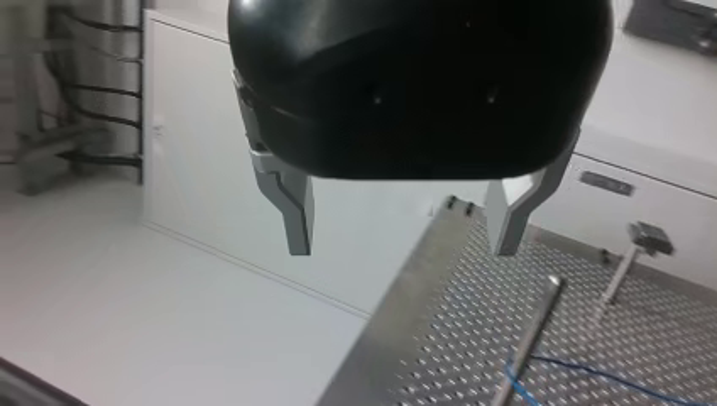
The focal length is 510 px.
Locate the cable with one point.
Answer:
(592,369)

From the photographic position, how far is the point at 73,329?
128.7 centimetres

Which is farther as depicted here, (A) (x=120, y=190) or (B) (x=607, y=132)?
(A) (x=120, y=190)

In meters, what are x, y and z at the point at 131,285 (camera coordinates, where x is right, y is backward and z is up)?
(-0.671, -1.482, -0.189)

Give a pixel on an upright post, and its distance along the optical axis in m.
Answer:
(530, 337), 0.370 m

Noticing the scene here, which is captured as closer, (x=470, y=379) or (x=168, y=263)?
(x=470, y=379)

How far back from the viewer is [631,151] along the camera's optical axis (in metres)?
1.294

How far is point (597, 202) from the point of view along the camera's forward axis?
3.969ft

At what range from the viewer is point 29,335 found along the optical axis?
48.65 inches

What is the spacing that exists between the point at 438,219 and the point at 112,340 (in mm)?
948

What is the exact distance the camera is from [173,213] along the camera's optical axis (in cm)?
169.9

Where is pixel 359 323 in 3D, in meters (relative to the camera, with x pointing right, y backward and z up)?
(-0.015, -1.565, -0.320)

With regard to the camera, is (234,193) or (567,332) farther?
(234,193)

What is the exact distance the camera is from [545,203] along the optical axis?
1257 millimetres

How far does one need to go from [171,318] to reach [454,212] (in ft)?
3.067

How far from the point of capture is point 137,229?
1.730 meters

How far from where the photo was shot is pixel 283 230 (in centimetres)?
156.9

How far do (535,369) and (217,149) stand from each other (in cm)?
125.3
